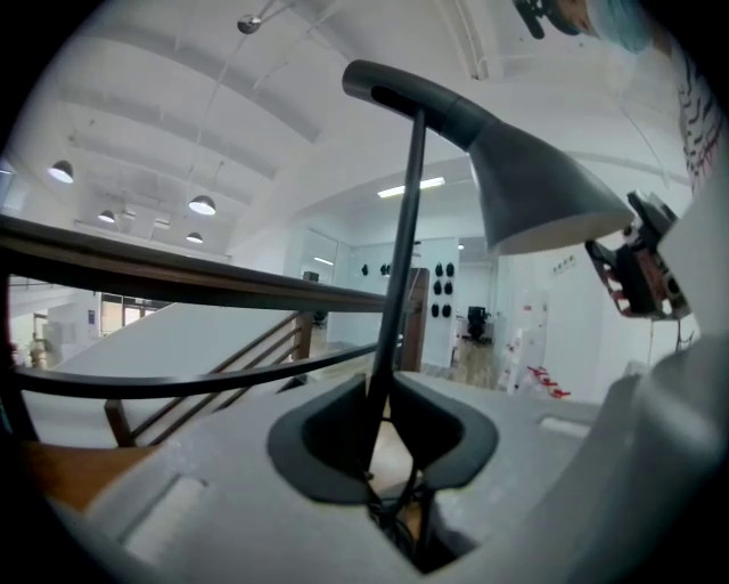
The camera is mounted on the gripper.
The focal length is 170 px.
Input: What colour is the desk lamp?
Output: Dark grey
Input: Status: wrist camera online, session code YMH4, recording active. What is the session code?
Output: The session code is YMH4.
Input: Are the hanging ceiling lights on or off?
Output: On
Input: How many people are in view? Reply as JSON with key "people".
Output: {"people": 1}
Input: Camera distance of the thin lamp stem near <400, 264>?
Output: 0.12 m
